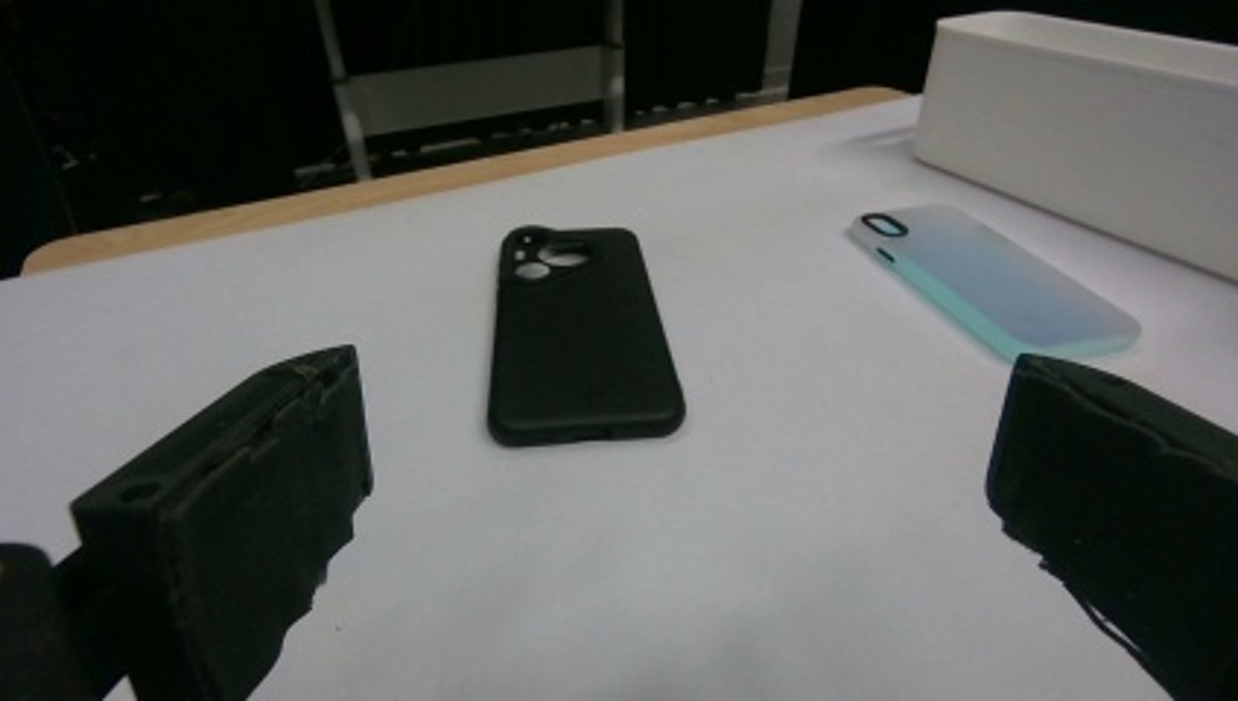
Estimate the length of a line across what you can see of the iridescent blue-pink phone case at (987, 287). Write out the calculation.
Actual size ≈ 14.3 cm
Endpoints: (870, 214), (1095, 355)
Size in the image = sqrt((1095 - 870)^2 + (355 - 214)^2) = 266 px
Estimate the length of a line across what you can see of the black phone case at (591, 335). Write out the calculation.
Actual size ≈ 7.5 cm
Endpoints: (494, 335), (664, 335)
Size in the image = 664 - 494 = 170 px
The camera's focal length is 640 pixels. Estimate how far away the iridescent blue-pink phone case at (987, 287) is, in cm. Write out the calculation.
Depth = focal length * actual size / size in the image = 640 * 14.3 / 266 = 34.4 cm
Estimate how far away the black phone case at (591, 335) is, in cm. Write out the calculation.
Depth = focal length * actual size / size in the image = 640 * 7.5 / 170 = 28.2 cm
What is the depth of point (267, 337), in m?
0.299
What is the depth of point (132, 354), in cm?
28.7
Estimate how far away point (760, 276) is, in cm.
34.8
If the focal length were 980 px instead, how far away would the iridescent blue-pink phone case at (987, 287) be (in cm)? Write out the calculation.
Depth = focal length * actual size / size in the image = 980 * 14.3 / 266 = 52.7 cm
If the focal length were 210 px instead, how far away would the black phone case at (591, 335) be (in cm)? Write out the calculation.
Depth = focal length * actual size / size in the image = 210 * 7.5 / 170 = 9.3 cm
